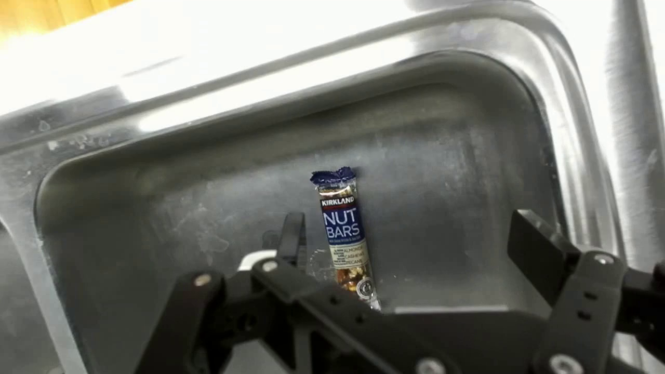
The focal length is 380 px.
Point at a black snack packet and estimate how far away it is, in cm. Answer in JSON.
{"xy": [343, 229], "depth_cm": 34.9}
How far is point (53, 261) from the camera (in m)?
0.291
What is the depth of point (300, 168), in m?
0.363
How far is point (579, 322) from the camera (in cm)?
8.0
